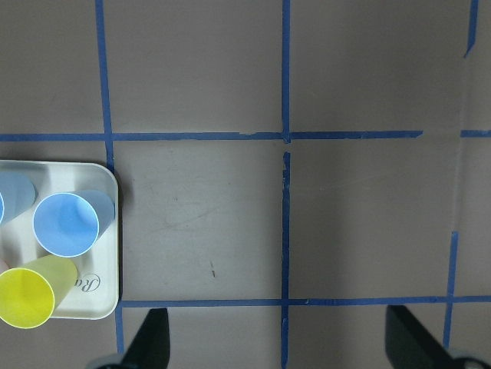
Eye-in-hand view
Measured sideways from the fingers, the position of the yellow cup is 29.7 centimetres to the left.
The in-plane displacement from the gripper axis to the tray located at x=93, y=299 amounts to 23.5 centimetres to the left and 14.3 centimetres down.
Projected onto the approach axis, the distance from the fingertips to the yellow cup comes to 29.7 centimetres.
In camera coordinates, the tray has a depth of 50.7 centimetres.
